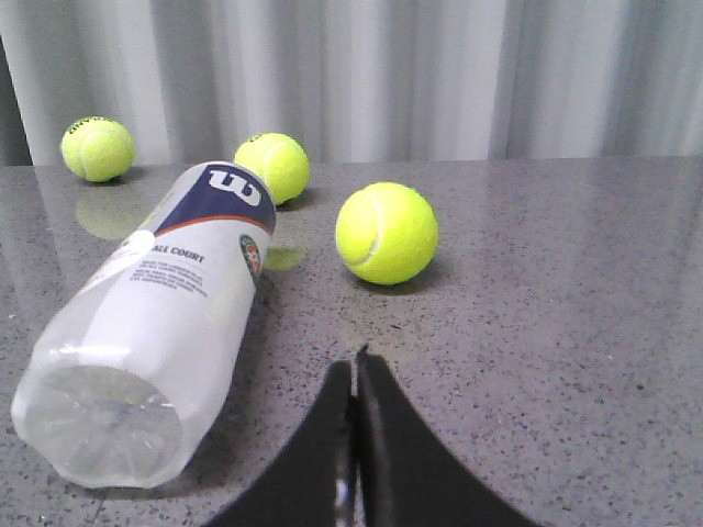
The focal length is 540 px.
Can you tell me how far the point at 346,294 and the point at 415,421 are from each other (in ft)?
0.82

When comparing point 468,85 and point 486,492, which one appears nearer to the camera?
point 486,492

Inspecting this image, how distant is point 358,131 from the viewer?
632 mm

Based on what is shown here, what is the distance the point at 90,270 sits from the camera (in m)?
0.38

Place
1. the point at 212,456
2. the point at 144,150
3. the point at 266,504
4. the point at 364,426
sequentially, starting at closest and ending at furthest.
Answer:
the point at 266,504
the point at 364,426
the point at 212,456
the point at 144,150

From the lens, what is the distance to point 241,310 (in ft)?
0.78

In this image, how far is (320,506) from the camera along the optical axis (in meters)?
0.07

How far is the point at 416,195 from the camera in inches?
13.30

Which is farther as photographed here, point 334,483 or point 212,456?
point 212,456

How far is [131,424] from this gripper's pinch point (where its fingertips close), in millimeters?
110

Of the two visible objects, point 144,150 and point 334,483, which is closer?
point 334,483

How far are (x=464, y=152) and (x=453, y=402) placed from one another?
457mm

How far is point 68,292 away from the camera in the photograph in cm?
34.7

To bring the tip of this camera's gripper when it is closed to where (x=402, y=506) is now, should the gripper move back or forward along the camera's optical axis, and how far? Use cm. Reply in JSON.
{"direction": "back", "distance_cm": 5.3}

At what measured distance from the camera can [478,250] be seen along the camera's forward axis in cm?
39.9

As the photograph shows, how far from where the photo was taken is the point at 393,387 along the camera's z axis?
9.8cm

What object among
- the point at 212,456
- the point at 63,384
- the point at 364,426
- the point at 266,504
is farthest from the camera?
the point at 212,456

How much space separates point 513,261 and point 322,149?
327 millimetres

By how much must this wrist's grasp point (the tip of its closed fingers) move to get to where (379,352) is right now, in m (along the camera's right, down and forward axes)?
(0.012, 0.020, 0.161)

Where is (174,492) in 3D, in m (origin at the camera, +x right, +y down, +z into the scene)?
(-0.068, 0.090, 0.203)

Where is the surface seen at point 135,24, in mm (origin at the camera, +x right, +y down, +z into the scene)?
(-227, -235, 559)

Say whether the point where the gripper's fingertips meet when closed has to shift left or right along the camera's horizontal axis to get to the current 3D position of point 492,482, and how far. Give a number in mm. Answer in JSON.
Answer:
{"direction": "right", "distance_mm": 50}

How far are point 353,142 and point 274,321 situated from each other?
14.59 inches

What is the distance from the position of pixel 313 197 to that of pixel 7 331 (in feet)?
0.94

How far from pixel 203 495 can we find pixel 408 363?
113mm

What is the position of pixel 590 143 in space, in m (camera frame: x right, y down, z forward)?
(0.285, -0.133, 0.658)

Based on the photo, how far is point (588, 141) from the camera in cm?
65.8
